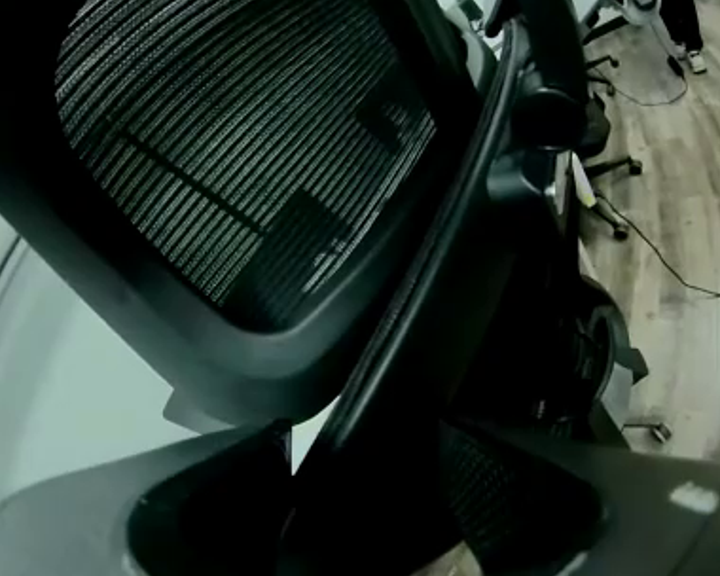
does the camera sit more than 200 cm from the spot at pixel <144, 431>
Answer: No.
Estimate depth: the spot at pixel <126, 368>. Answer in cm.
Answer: Looks like 79.9 cm.
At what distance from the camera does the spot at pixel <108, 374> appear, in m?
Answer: Its depth is about 0.767 m.
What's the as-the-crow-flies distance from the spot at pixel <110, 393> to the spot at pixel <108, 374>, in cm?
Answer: I get 6.7 cm.
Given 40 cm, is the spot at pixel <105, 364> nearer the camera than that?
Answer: No.
